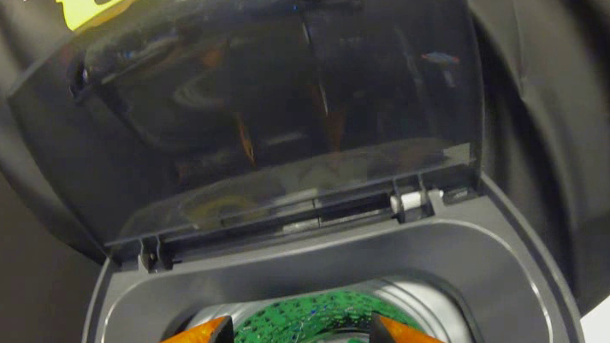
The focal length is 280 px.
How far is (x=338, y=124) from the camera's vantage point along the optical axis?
178 mm

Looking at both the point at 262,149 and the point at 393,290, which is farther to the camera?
the point at 393,290

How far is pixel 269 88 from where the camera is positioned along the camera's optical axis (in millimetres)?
161

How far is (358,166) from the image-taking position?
0.641 feet

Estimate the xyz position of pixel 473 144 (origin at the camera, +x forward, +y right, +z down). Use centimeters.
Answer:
(18.7, 12.8, -2.8)

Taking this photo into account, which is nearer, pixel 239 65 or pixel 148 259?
pixel 239 65

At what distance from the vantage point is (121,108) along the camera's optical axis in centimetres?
15.4

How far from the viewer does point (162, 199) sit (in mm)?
201

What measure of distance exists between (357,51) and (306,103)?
0.159ft

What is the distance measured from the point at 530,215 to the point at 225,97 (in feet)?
2.812

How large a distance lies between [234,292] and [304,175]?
140 mm

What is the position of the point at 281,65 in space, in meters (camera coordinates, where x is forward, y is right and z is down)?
(0.153, -0.014, -0.072)

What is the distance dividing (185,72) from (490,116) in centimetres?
84.0

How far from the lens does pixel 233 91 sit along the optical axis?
0.524ft

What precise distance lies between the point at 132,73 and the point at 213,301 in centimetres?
23.5

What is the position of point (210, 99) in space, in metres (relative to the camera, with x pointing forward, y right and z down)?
(0.161, -0.057, -0.052)

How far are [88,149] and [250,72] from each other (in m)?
0.140

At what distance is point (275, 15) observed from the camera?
0.439ft

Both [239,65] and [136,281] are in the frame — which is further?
[136,281]

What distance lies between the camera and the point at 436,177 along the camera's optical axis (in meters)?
0.200

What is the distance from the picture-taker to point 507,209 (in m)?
0.163
